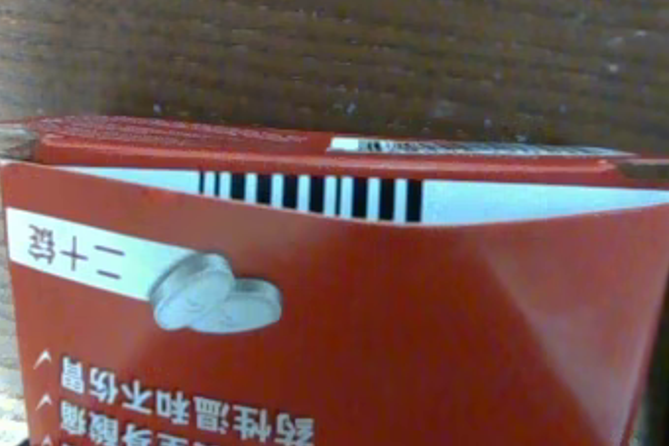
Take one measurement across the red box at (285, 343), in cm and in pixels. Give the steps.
Physical size ~ 6.4 cm
Endpoints: (20, 343), (652, 343)
Apparent size = 652 - 20 = 632 px
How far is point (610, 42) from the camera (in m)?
0.082
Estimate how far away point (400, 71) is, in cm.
8.6
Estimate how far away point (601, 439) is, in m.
0.064
